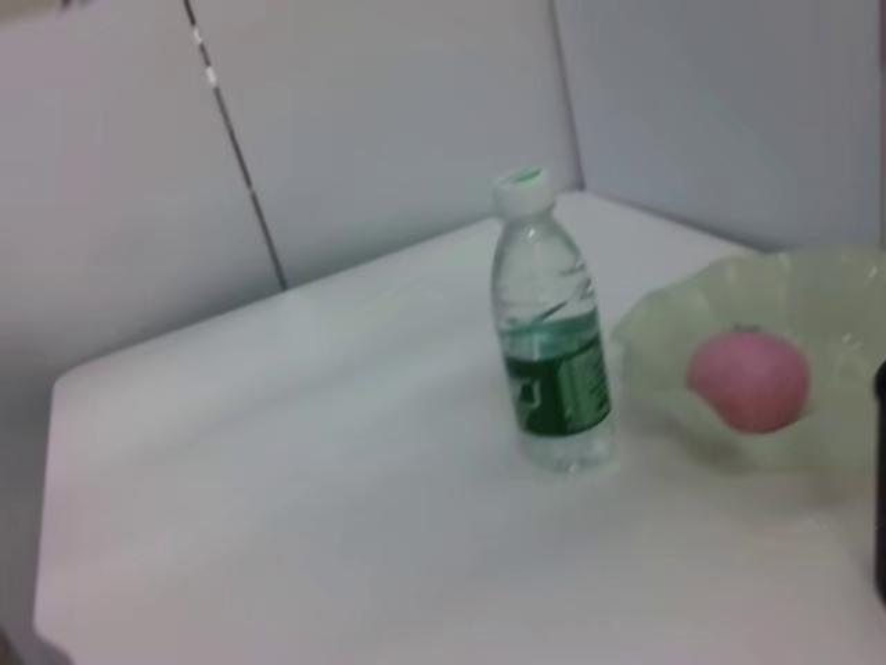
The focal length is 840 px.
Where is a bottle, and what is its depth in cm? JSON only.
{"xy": [543, 287], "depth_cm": 45.8}
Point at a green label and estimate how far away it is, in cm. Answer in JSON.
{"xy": [561, 394], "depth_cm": 47.7}
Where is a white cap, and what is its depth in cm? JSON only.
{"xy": [523, 193], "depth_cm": 44.1}
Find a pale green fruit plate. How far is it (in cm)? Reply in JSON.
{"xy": [820, 298], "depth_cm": 56.0}
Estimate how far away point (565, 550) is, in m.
0.449
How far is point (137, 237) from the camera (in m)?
0.830
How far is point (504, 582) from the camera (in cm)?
43.8
